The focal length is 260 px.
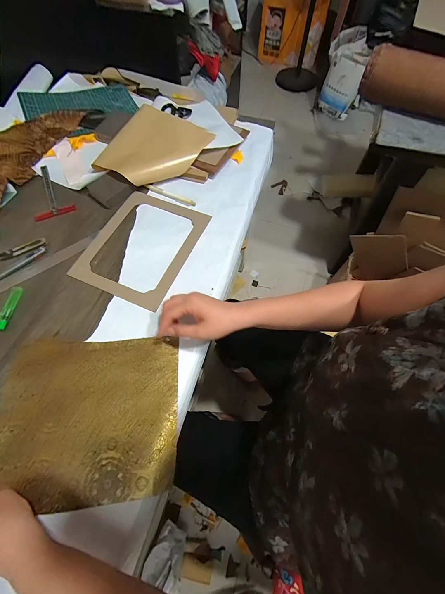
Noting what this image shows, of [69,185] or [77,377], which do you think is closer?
[77,377]

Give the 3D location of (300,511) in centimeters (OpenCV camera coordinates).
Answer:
(7.5, 20.5, 25.0)

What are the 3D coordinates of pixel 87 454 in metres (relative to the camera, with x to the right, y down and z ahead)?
(-0.194, 0.227, 0.376)

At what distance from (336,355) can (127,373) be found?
319 mm

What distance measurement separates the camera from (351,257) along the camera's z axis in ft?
3.459

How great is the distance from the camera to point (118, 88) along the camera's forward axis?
80.1 centimetres

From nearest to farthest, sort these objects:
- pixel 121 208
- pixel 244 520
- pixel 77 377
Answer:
pixel 77 377 < pixel 244 520 < pixel 121 208

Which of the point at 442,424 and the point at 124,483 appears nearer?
the point at 442,424

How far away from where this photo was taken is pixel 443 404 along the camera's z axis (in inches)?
7.33

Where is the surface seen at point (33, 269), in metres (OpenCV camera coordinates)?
(-0.372, -0.054, 0.515)

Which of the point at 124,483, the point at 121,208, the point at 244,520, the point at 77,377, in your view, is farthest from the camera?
the point at 121,208

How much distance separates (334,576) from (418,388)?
0.163 meters

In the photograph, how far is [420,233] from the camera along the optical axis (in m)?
0.858

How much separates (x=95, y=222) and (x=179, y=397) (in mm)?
418

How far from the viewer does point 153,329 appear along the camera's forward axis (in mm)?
464

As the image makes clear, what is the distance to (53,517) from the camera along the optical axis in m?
0.346

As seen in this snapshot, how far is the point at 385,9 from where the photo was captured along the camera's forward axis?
2.594 feet

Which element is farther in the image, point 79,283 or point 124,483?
point 79,283

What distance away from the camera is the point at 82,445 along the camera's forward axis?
38.1 cm

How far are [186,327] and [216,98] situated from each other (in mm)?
1426

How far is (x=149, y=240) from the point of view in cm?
55.3

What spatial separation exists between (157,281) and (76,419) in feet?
0.870

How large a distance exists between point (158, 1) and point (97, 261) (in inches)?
40.67
